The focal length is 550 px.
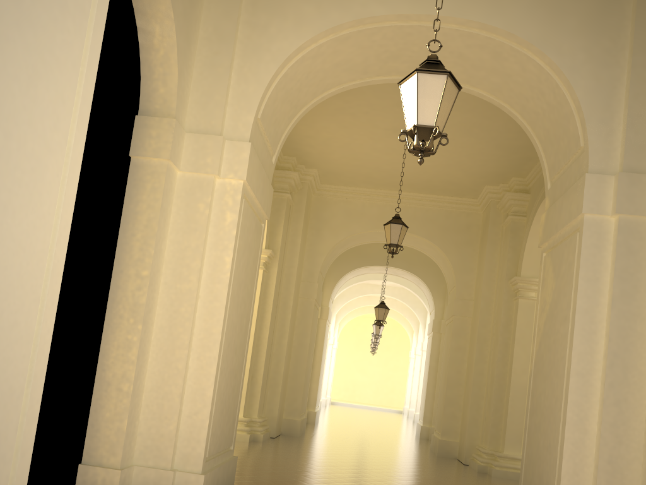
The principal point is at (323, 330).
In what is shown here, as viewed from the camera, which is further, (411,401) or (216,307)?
(411,401)

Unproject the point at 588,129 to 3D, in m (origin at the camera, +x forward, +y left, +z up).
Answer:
(5.77, -2.77, 2.10)

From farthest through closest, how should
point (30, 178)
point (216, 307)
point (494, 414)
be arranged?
point (494, 414) > point (216, 307) > point (30, 178)

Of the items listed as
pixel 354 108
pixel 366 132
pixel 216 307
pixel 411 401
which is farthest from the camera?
pixel 411 401

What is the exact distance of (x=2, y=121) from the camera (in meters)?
2.23

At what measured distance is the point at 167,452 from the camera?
569 cm

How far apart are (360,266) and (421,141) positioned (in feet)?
48.4

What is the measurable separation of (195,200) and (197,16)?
201 centimetres

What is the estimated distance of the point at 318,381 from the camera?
1873cm

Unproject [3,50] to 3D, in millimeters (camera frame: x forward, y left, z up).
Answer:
(2194, 1269, 1113)

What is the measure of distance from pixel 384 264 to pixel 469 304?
17.6 feet

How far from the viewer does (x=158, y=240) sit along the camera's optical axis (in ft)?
18.6

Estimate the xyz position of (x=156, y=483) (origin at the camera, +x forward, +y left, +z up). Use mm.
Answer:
(5633, 1701, -1555)

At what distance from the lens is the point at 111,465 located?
5416 mm

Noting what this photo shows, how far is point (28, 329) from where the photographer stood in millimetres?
2565

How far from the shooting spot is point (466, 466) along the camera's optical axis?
12551 millimetres

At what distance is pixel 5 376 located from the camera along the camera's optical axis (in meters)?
2.45

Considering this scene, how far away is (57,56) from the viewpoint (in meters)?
2.54

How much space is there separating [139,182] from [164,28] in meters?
1.52

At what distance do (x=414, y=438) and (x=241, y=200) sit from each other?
44.5 feet

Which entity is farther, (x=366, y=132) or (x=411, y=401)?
(x=411, y=401)

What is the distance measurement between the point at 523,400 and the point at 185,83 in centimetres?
916

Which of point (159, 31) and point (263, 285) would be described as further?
point (263, 285)
